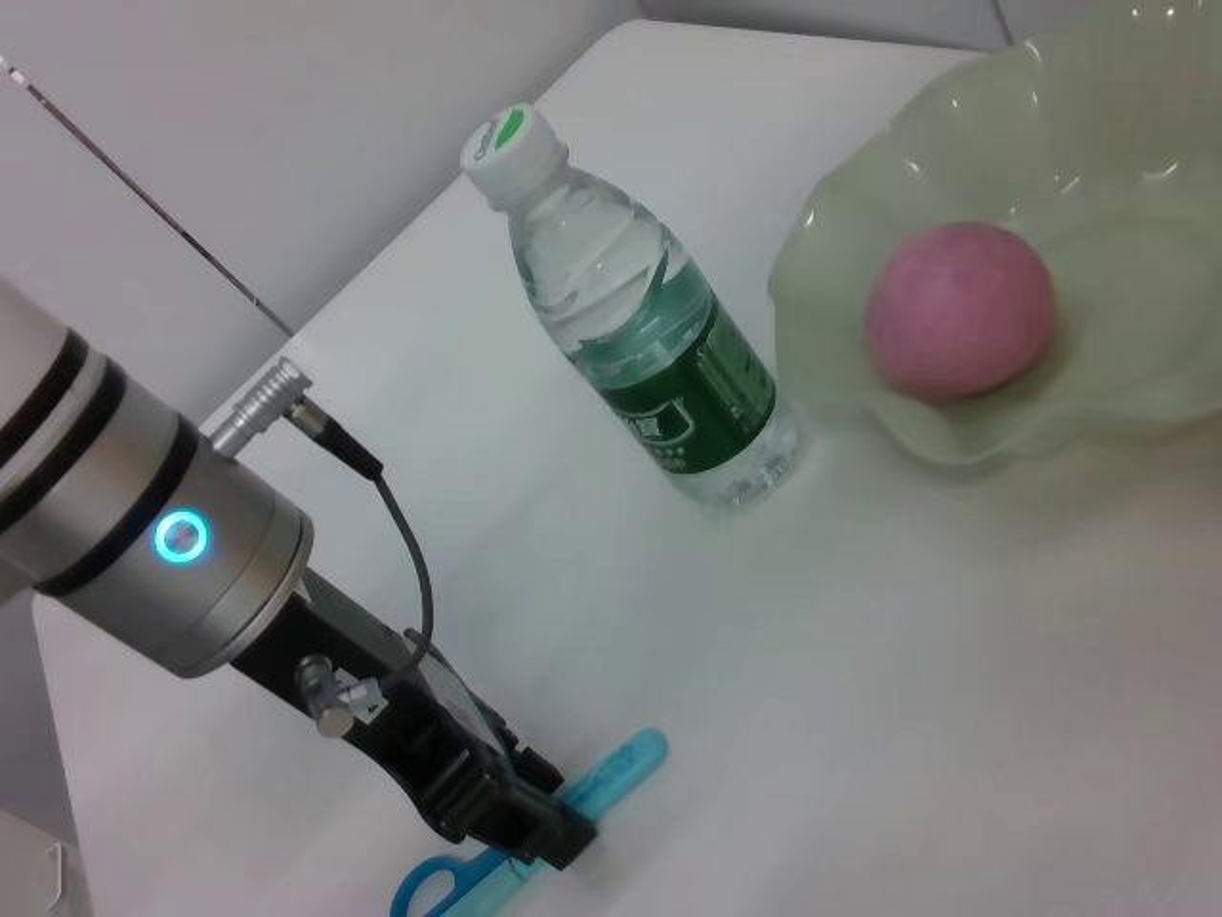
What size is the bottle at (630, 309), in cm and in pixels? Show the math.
Actual size ~ 17.5 cm
Endpoints: (483, 129), (773, 484)
Size in pixels = sqrt((773 - 483)**2 + (484 - 129)**2) = 458 px
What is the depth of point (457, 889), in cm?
41.9
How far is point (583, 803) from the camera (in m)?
0.409
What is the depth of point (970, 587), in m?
0.385
